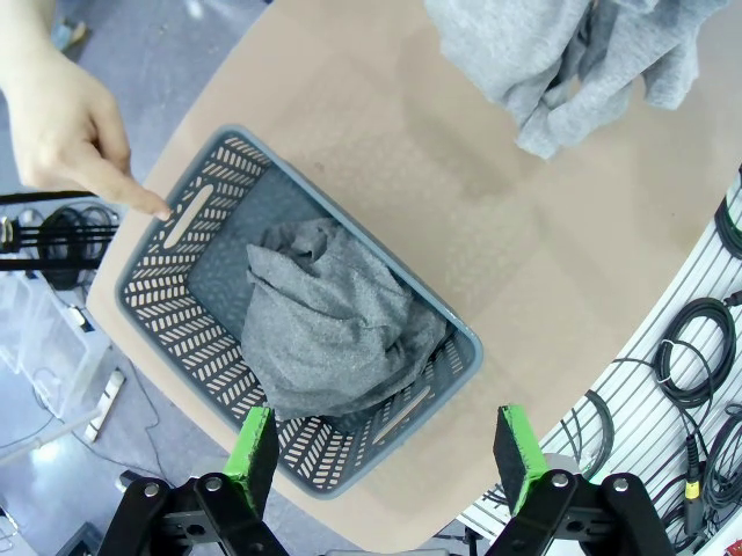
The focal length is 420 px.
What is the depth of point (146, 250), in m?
0.37
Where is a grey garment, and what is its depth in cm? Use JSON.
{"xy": [339, 336], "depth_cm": 39.0}
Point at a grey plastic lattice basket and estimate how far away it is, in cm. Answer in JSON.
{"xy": [181, 294], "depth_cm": 47.2}
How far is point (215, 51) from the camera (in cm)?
132.8
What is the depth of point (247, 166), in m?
0.42
